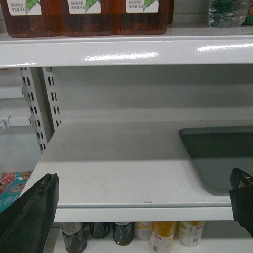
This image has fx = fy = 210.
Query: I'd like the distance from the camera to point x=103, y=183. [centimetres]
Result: Around 45.2 cm.
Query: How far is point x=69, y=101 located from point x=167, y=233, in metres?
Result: 0.469 m
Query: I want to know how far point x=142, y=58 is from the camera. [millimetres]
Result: Estimated at 262 mm.
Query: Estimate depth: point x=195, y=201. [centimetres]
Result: About 40.5 cm from the camera.
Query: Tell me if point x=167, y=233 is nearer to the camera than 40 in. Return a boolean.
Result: True
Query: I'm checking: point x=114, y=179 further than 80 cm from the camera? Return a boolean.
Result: False
